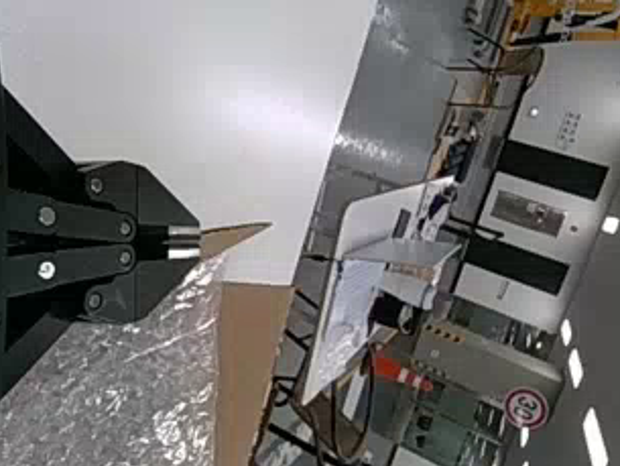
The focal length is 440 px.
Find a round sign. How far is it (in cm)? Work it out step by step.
Pixel: (527, 410)
Edges: (505, 409), (547, 409)
Size in pixels = 547 − 505 = 42 px
Actual size ≈ 43.6 cm
Depth = focal length × actual size ÷ size in pixels = 440 × 43.6 ÷ 42 = 456.8 cm
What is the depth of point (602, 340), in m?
6.253
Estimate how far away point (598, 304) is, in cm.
729.7
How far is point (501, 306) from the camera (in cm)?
1033.9
